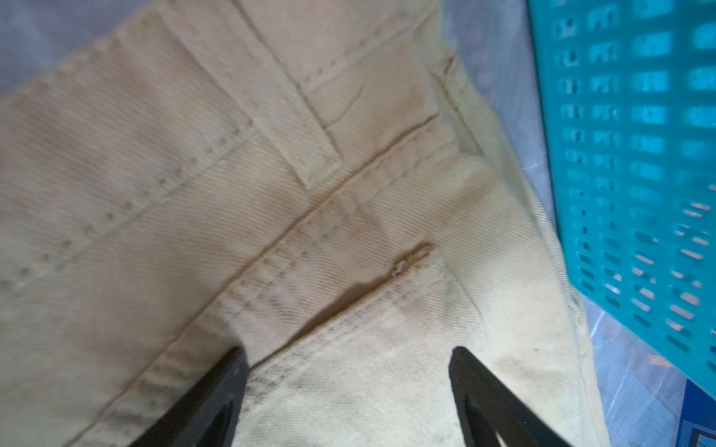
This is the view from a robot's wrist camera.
Input: Which way must you shift to be aligned with the cloth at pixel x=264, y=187: left or right?
Output: left
Input: vertical offset, wrist-cam image, gripper line to the cloth
Report lengths in cm.
Output: up: 5.9 centimetres
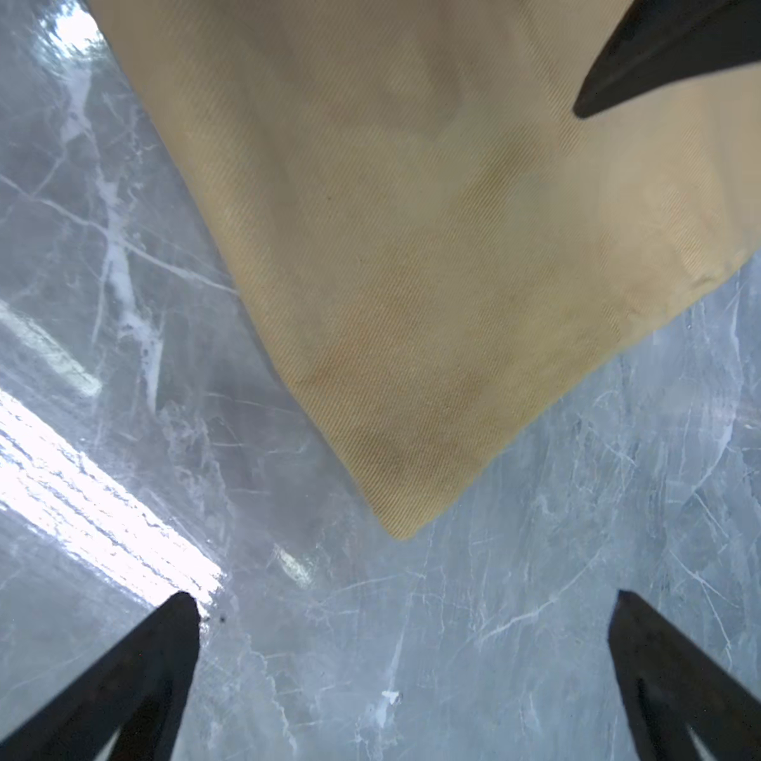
Input: Which way must you shift to be aligned with the cloth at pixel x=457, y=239: left or right?
Output: right
Input: vertical offset, wrist-cam image, gripper line to the cloth
Report lengths in cm.
Output: up: 5.5 centimetres
